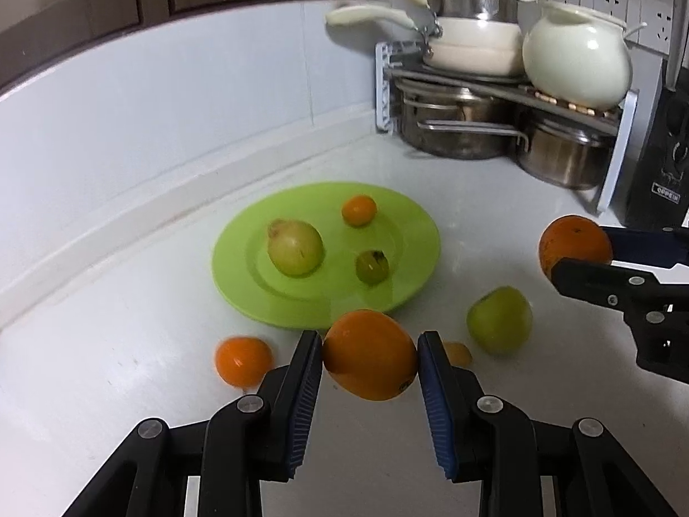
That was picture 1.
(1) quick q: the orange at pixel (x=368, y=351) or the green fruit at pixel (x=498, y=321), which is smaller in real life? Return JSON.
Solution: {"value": "orange"}
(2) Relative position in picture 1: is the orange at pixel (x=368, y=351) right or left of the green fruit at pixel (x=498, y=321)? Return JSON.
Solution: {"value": "left"}
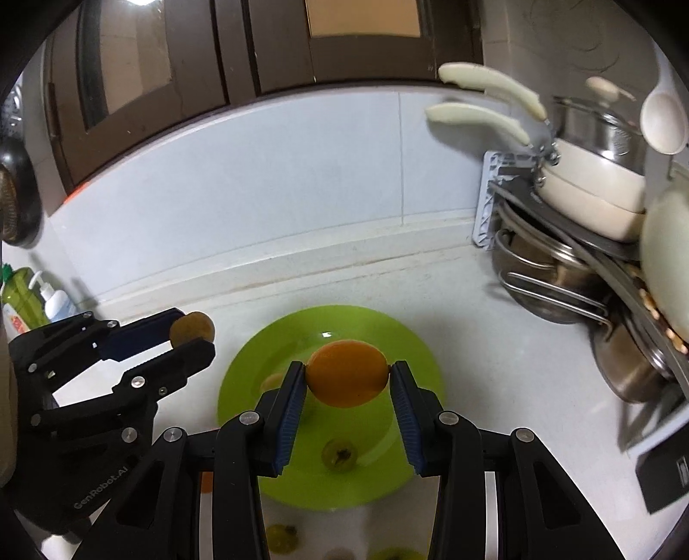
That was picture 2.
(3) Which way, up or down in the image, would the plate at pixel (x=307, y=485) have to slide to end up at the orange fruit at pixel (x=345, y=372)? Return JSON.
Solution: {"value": "up"}
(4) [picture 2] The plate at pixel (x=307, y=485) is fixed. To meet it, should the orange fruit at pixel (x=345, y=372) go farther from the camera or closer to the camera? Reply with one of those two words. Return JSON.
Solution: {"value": "farther"}
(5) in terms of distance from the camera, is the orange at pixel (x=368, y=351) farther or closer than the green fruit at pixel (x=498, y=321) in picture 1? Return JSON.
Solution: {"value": "closer"}
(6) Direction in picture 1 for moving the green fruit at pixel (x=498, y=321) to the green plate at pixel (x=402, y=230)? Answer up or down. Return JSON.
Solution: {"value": "up"}
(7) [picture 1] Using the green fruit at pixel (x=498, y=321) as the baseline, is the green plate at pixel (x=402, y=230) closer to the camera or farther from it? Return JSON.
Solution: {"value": "farther"}
